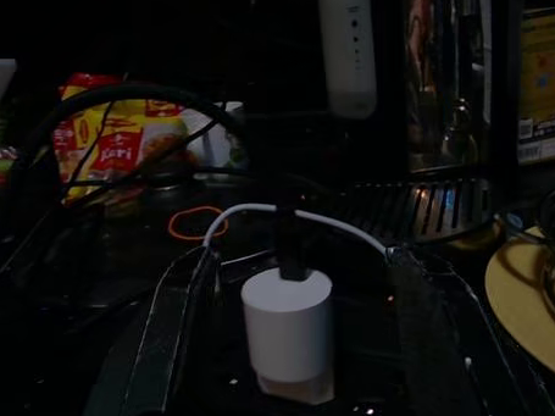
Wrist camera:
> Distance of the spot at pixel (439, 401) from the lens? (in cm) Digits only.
7.8
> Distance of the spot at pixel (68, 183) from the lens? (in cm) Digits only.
50.5
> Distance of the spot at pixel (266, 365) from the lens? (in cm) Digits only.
18.2
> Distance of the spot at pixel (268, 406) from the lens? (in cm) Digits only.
19.2
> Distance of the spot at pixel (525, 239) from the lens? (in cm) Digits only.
29.3
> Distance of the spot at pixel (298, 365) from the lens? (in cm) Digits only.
18.0
